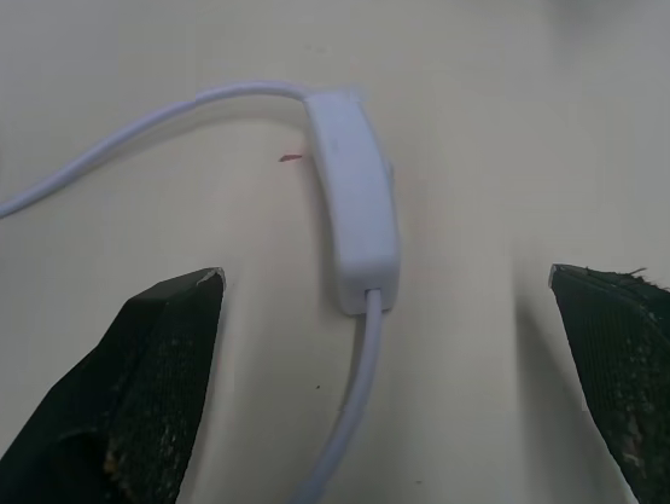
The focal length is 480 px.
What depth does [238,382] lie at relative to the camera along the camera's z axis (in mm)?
110

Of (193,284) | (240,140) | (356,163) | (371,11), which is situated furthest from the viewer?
(371,11)

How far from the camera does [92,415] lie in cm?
6.0

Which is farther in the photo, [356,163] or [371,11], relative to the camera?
[371,11]

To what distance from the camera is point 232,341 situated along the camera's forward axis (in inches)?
4.53

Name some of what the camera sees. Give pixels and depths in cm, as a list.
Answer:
- switch (355, 214): 10.3 cm

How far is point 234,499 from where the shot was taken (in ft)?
0.315

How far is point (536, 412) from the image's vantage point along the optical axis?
0.104 metres

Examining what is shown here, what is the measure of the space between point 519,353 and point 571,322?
21mm

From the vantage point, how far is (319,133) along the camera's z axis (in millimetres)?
118

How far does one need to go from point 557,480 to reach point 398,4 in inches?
6.97

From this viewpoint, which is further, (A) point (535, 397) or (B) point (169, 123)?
(B) point (169, 123)

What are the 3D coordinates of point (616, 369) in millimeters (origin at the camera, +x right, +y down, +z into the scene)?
(46, 19, 77)

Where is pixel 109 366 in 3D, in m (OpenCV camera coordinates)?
(-0.031, 0.016, 0.066)

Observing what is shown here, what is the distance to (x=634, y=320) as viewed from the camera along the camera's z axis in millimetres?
72

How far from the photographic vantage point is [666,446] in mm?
66

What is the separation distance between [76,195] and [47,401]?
96 mm

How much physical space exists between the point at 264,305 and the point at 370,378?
0.105 ft
